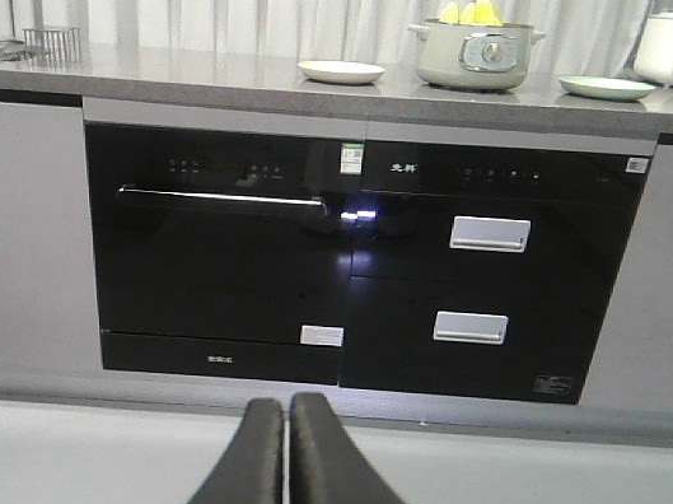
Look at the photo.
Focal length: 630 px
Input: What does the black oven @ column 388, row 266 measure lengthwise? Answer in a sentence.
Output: In the real world, the longest dimension of the black oven @ column 388, row 266 is about 115.4 cm.
